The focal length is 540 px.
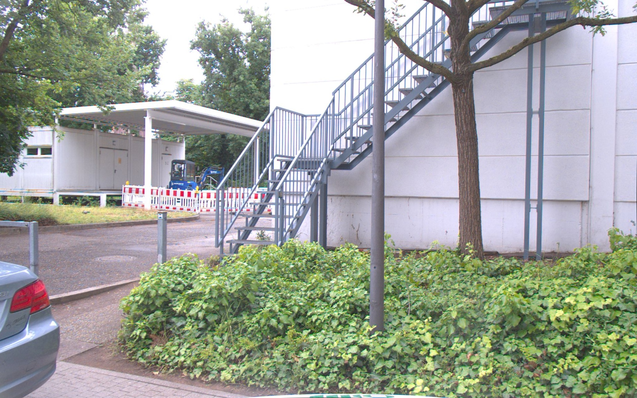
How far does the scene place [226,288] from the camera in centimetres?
464

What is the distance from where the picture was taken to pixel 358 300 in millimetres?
4632

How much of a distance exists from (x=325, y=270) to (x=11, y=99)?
507 inches

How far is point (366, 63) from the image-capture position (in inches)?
376

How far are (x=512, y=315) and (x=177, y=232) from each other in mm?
13026

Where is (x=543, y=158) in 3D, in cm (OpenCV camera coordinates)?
(391, -63, 954)

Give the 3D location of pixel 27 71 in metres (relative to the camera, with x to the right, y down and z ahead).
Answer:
(-7.57, -3.03, 13.69)

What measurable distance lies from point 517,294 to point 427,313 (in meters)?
0.83

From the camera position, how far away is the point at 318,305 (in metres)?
4.73

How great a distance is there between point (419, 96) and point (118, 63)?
897 centimetres

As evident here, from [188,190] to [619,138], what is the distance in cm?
1903

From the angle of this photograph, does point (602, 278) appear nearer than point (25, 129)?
Yes

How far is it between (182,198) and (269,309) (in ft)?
68.3

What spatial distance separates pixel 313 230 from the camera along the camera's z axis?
34.4 feet

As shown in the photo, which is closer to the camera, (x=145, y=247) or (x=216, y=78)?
(x=145, y=247)

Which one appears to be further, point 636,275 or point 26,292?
point 636,275

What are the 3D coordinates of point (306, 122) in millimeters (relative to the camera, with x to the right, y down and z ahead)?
(-367, -1481, 11290)

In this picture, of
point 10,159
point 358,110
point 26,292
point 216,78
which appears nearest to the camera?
point 26,292

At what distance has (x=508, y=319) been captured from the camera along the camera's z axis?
3763 millimetres

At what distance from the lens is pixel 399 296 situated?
4.76 m

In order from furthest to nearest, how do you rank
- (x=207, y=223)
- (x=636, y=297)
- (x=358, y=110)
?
(x=207, y=223) → (x=358, y=110) → (x=636, y=297)

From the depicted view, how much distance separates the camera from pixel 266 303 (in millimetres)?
4757

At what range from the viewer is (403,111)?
1051 centimetres
